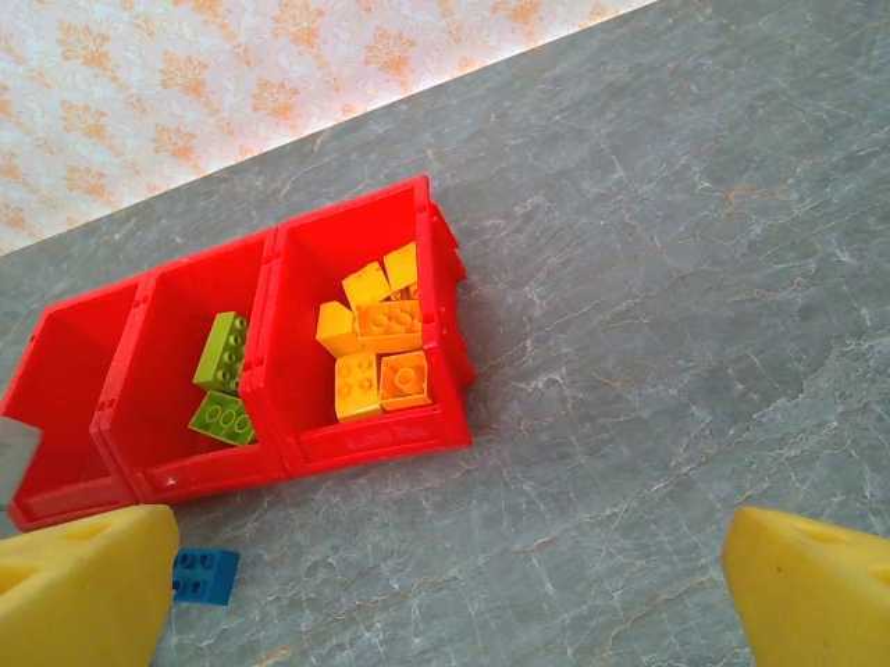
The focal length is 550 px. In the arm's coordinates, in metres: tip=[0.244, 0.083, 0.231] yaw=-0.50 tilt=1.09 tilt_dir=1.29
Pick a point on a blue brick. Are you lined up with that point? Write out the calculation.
Blue brick: at (202, 570)
Going straight down, the gripper lands at: (626, 636)
Gap right in the image: about -0.252 m
Gap up in the image: about 0.042 m
Image right, in the arm's axes = (cos(yaw), sin(yaw)) = (cos(-0.50), sin(-0.50)) = (0.878, -0.479)
Image up, in the arm's axes = (-sin(yaw), cos(yaw)) = (0.479, 0.878)
Move = gap right * image right + gap up * image up = -0.252 * (0.878, -0.479) + 0.042 * (0.479, 0.878) = (-0.201, 0.158) m
Goal = tip + move = (0.244, 0.083) + (-0.201, 0.158) = (0.043, 0.241) m
Length of the move = sqrt((-0.201)^2 + 0.158^2) = 0.256 m
Lined up (within 0.02 m)? 0.256 >= 0.02, so no
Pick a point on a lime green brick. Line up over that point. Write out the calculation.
Lime green brick: at (217, 374)
Going straight down, the gripper lands at: (626, 636)
Gap right in the image: about -0.261 m
Gap up in the image: about 0.177 m
Image right, in the arm's axes = (cos(yaw), sin(yaw)) = (cos(-0.50), sin(-0.50)) = (0.878, -0.479)
Image up, in the arm's axes = (-sin(yaw), cos(yaw)) = (0.479, 0.878)
Move = gap right * image right + gap up * image up = -0.261 * (0.878, -0.479) + 0.177 * (0.479, 0.878) = (-0.144, 0.280) m
Goal = tip + move = (0.244, 0.083) + (-0.144, 0.280) = (0.100, 0.363) m
Length of the move = sqrt((-0.144)^2 + 0.280^2) = 0.315 m
Lined up to begin with (within 0.02 m)? 0.315 >= 0.02, so no
